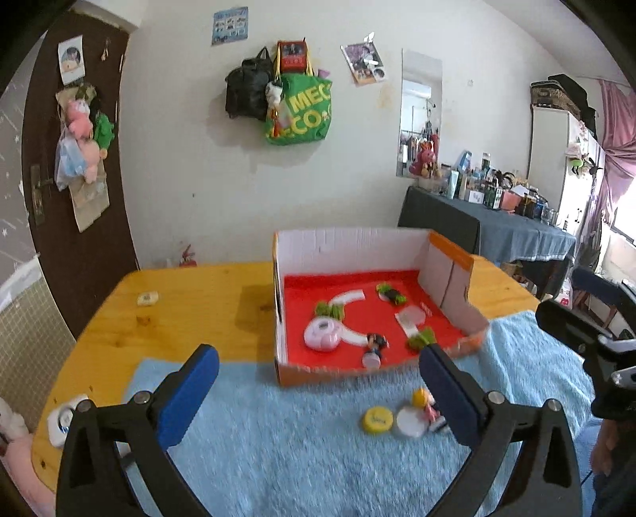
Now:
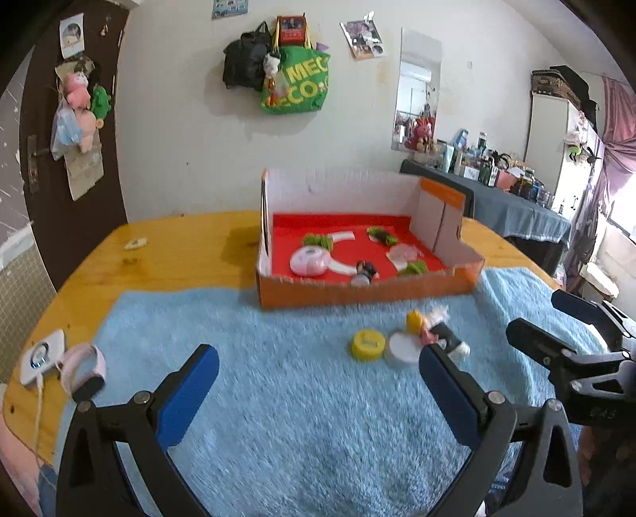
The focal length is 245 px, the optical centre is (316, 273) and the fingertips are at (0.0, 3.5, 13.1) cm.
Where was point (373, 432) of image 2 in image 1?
[380, 495]
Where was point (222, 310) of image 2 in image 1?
[243, 388]
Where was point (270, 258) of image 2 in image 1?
[285, 336]
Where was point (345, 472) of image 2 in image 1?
out of view
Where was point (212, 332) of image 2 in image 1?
[236, 410]
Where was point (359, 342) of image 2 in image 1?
[369, 419]
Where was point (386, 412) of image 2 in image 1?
[391, 478]
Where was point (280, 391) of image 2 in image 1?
[302, 465]
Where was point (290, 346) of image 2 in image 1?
[308, 423]
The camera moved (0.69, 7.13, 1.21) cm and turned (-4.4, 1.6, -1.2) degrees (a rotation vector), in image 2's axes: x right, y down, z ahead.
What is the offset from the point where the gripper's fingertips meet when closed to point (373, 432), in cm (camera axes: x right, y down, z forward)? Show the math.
Same point in image 1: (380, 495)
Lens distortion: too large to triangulate
Depth by eye ≈ 15.1 cm
Right of the camera ≈ 4.3 cm
Down from the camera ≈ 11.8 cm
Offset = (right, down, depth) − fingertips = (4.3, 11.8, 15.1) − (0.0, 3.5, 13.1) = (4.3, 8.3, 2.0) cm
Between the fingers? no
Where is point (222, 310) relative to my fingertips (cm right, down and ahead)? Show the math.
Same point in image 1: (243, 388)
Lens distortion: too large to triangulate
Depth by eye ≈ 25.0 cm
Right of the camera ≈ -10.3 cm
Down from the camera ≈ 4.0 cm
Offset = (right, down, depth) − fingertips = (-10.3, 4.0, 25.0) − (0.0, 3.5, 13.1) = (-10.3, 0.5, 11.9) cm
Between the fingers? no
